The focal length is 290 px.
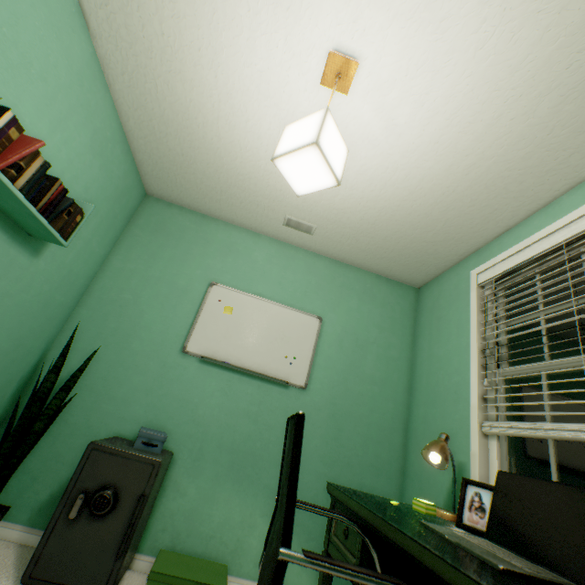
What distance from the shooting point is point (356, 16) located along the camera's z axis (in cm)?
121

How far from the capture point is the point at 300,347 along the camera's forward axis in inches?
95.0

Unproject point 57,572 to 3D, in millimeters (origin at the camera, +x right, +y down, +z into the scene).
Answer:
(-1090, 1297, 1354)

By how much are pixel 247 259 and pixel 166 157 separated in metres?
0.99

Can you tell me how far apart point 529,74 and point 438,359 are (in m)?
1.77

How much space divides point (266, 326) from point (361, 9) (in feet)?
6.41

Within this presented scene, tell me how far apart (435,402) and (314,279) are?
1.37 meters

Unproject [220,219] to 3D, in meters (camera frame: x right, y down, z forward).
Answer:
(-0.67, -0.68, 2.73)

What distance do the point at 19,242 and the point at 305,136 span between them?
5.22 ft

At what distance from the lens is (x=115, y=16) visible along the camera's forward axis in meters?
1.44

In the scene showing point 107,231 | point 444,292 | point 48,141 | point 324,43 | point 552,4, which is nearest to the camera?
point 552,4

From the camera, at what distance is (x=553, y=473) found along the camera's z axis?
1.35 meters

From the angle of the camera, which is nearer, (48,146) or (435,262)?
(48,146)

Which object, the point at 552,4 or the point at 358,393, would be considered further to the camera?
the point at 358,393

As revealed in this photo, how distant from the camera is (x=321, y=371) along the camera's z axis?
2.39 metres

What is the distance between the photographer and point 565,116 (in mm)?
1329

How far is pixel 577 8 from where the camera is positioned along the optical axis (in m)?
1.04

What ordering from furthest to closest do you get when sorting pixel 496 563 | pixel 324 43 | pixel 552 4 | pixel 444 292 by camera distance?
pixel 444 292 > pixel 324 43 > pixel 552 4 > pixel 496 563

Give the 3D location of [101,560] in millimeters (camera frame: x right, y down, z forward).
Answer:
(-916, 1284, 1399)

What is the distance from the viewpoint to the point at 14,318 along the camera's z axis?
1664 mm

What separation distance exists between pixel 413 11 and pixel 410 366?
7.63 ft

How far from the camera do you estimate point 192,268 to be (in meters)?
2.50

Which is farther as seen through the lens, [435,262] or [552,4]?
[435,262]
